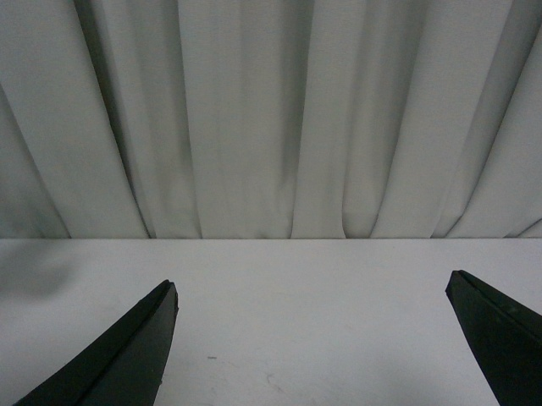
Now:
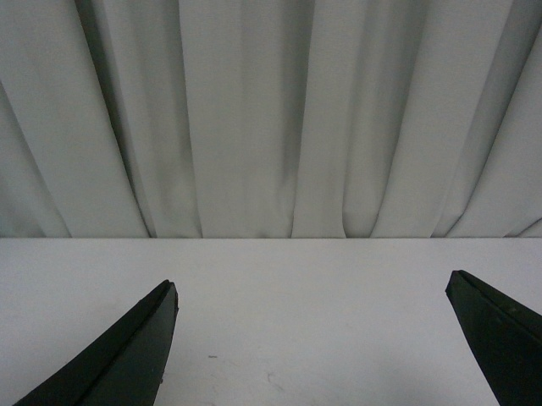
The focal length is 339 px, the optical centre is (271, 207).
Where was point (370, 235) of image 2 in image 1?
[370, 236]
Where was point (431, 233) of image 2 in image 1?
[431, 233]
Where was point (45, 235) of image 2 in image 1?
[44, 236]
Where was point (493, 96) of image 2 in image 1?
[492, 96]
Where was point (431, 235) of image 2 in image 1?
[431, 236]
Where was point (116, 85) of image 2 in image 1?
[115, 86]
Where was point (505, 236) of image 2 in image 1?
[505, 236]
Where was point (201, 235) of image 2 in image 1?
[201, 236]
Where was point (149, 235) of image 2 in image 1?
[148, 236]
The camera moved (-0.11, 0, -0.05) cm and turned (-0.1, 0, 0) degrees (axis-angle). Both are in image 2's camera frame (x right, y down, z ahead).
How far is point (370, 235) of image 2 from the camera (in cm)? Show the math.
Same point in image 1: (370, 236)
Lens distortion: small
With the camera's turn undone = (370, 236) rotated by (0.1, 0, 0) degrees = (370, 235)
Parallax in x = 370 - 370 = 0 px, too small to triangulate
Depth by eye: about 55.5 cm
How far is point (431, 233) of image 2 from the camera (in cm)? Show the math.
Same point in image 1: (431, 233)
Lens distortion: small
With the camera's turn undone = (431, 233) rotated by (0.1, 0, 0) degrees = (431, 232)
Parallax in y = 232 - 233 = -1 px, too small to triangulate
Depth by eye: about 53.7 cm
